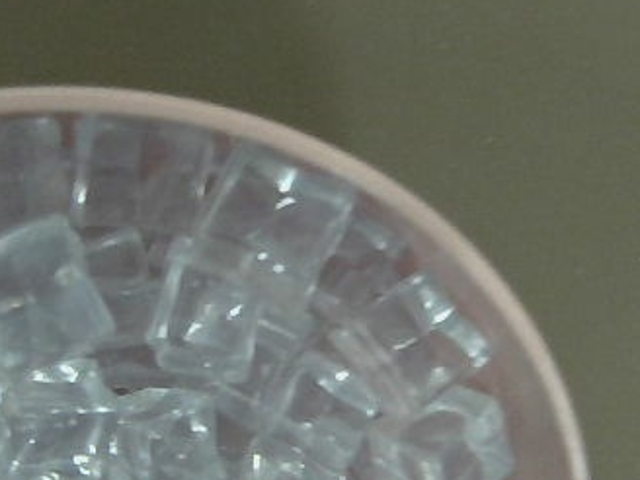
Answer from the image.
Q: Let me know the depth of the point at (348, 361). [metres] Leave out the unit.
A: 0.200
Q: What's the depth of the point at (621, 229) in this frame? [metres] Leave out the unit.
A: 0.273
Q: Work out how far the point at (514, 233) is from the camera's viewpoint. [metres] Leave out the unit.
A: 0.268
